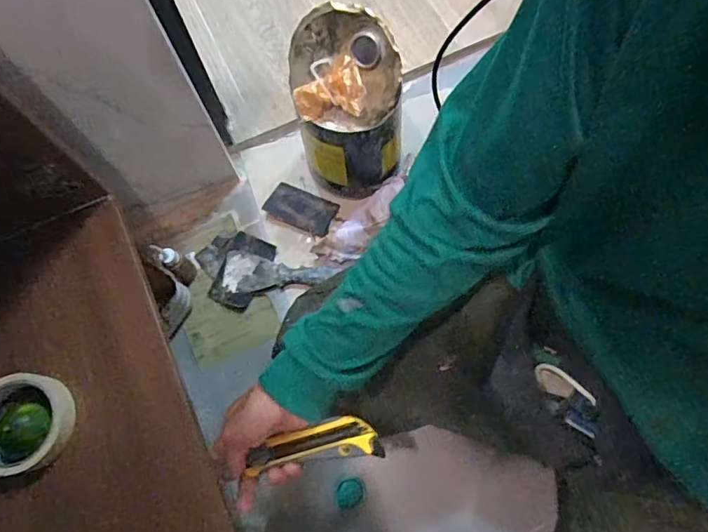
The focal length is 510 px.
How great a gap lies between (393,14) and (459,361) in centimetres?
74.0

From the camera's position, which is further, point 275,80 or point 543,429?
point 275,80

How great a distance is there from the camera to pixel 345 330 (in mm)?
459

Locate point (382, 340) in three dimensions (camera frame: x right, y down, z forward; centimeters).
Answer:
(2.6, 6.8, 46.3)

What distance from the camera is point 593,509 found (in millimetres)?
483

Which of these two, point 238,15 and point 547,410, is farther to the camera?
point 238,15

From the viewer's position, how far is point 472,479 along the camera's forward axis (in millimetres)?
749

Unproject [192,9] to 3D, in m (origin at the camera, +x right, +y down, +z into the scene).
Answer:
(-0.311, -0.493, 0.984)

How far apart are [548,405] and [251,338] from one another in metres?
0.488

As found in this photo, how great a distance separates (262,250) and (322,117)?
0.857 feet

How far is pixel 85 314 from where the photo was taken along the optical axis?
65.8 centimetres

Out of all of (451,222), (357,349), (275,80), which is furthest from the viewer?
(275,80)

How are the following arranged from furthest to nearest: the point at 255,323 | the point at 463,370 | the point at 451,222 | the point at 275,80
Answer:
the point at 275,80, the point at 255,323, the point at 463,370, the point at 451,222

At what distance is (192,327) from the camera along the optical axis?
803 mm

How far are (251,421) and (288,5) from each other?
861 millimetres

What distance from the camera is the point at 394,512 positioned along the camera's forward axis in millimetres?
734

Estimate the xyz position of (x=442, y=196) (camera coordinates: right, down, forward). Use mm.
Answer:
(72, -56, 409)

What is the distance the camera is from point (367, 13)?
622 millimetres

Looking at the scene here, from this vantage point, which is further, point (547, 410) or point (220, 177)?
point (220, 177)

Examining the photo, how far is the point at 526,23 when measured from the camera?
293mm

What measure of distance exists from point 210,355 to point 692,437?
64.3cm

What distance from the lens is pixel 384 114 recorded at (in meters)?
0.670

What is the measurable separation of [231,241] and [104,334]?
9.93 inches
